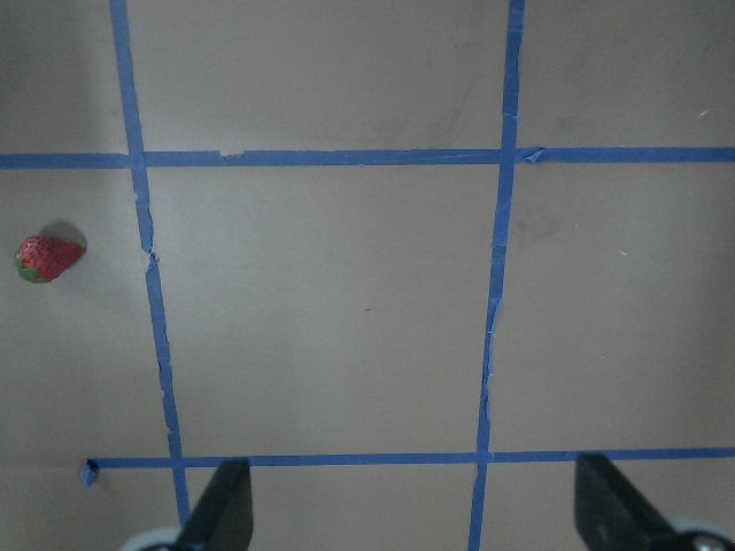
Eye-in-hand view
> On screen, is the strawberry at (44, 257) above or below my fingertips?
The strawberry at (44, 257) appears above the fingertips in the image.
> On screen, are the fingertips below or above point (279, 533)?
The fingertips appear above point (279, 533) in the frame.
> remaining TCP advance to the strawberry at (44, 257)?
About 18.5 centimeters.
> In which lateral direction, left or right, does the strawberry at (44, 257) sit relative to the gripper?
Left, I think.
